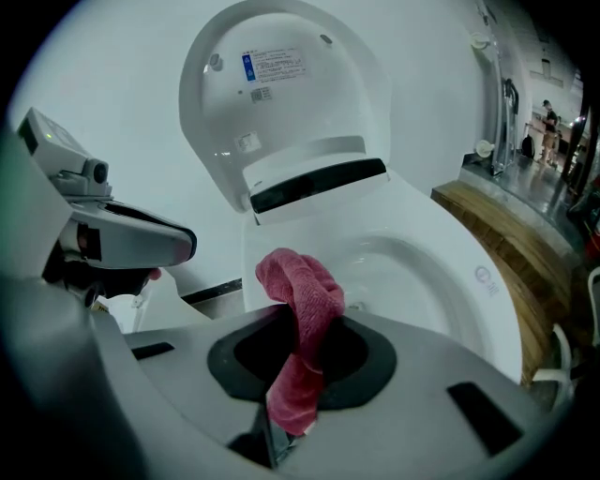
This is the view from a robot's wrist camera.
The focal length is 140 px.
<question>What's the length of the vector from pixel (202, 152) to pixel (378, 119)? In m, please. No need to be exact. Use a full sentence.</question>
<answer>Pixel (202, 152) and pixel (378, 119) sit about 0.40 metres from each other.</answer>
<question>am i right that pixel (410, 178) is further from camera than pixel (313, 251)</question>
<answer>yes</answer>
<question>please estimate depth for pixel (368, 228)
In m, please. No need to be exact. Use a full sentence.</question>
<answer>Pixel (368, 228) appears at a camera distance of 0.25 metres.</answer>
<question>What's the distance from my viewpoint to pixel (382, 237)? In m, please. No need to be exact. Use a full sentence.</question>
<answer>From the viewpoint of this photo, pixel (382, 237) is 0.25 metres away.</answer>
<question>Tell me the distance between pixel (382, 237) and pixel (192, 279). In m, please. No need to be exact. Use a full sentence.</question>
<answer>The actual distance between pixel (382, 237) and pixel (192, 279) is close to 0.88 metres.</answer>
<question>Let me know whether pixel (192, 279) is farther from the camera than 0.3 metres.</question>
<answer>yes</answer>
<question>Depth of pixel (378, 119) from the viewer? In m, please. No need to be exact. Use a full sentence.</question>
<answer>Pixel (378, 119) is at a depth of 0.26 metres.</answer>
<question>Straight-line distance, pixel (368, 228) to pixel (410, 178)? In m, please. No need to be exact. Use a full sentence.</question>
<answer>The 3D distance between pixel (368, 228) and pixel (410, 178) comes to 0.62 metres.</answer>
